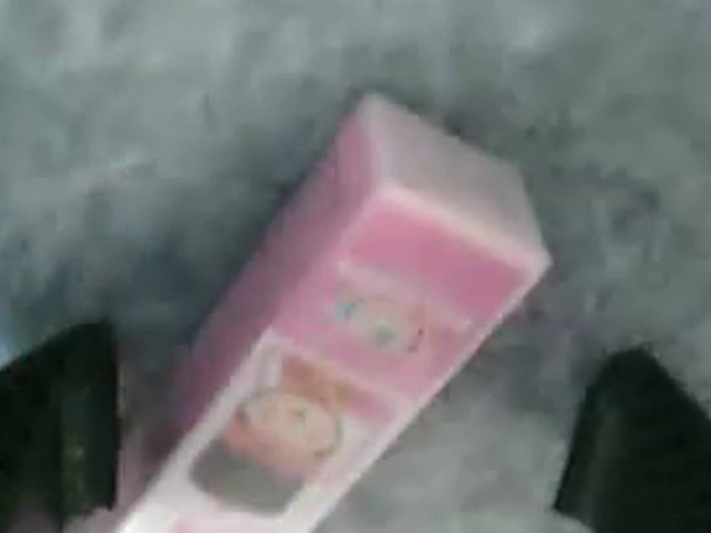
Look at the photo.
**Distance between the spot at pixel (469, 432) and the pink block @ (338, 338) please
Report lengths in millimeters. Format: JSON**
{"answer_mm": 31}

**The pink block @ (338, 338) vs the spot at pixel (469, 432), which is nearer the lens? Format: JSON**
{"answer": "pink block @ (338, 338)"}

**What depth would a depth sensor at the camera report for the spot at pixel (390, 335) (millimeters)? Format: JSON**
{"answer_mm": 104}

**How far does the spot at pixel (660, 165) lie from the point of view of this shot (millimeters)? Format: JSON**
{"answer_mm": 111}

